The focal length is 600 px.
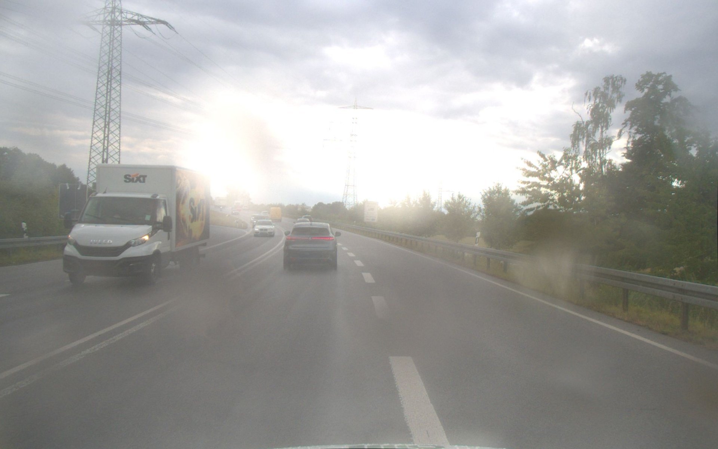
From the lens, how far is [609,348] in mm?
7698

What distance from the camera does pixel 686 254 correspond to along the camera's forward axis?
1824 cm

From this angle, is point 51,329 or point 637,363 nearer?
point 637,363

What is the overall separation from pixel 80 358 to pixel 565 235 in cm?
2662

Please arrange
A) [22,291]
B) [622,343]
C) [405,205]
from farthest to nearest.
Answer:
1. [405,205]
2. [22,291]
3. [622,343]

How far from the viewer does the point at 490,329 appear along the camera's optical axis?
8.85 meters

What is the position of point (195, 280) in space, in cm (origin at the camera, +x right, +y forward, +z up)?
(-444, 1577, -149)

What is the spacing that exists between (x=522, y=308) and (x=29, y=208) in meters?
25.8

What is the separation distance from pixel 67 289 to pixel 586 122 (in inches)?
2034

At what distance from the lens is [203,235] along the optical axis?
19.4 m

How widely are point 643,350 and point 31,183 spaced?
30665 millimetres

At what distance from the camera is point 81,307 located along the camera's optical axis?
10861 millimetres

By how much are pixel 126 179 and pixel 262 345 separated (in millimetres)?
11606

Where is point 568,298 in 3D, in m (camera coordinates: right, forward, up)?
(4.35, 12.86, -1.57)

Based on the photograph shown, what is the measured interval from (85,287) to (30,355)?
8.34 m

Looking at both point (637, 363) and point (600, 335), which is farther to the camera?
point (600, 335)

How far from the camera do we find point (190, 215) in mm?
17673

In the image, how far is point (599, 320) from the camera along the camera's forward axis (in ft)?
32.5

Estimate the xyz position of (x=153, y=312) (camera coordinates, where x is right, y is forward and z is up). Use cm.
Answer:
(-359, 1025, -148)

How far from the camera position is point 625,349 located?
7.63m

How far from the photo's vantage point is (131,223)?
15260 millimetres

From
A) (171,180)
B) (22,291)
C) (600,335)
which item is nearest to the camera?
(600,335)

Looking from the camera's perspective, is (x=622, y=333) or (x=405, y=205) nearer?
(x=622, y=333)
